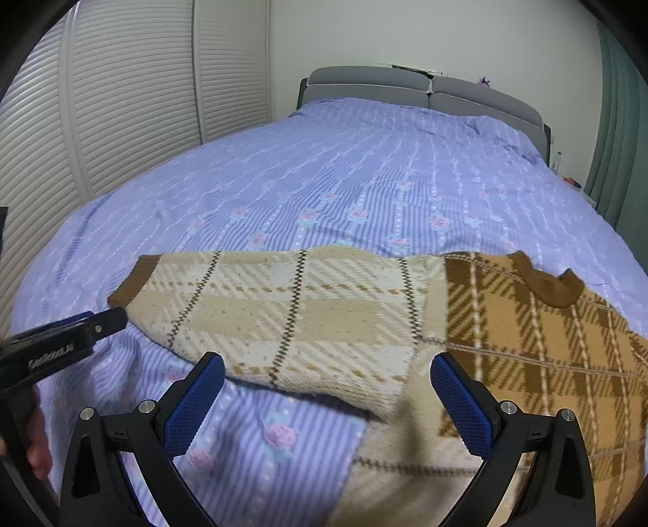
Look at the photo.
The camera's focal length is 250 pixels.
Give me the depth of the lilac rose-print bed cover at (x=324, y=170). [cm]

41.8 centimetres

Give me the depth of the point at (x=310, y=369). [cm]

14.8 centimetres

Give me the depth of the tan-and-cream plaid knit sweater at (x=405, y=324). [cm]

17.1 centimetres

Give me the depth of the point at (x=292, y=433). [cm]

13.0 centimetres

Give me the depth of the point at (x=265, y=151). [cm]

55.5 centimetres

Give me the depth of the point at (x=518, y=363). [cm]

15.2 centimetres

